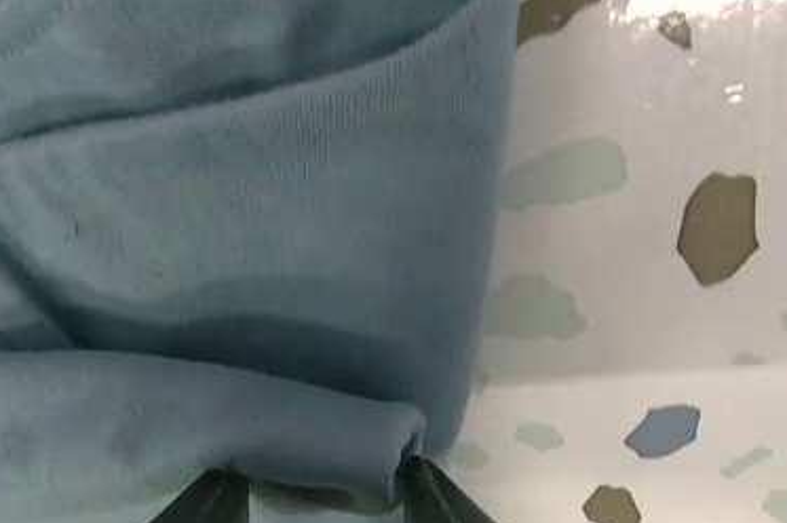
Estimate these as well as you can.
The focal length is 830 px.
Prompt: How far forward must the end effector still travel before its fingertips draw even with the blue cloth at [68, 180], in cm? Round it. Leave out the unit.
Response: 3

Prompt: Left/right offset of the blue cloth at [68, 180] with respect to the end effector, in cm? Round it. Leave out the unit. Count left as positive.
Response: 4

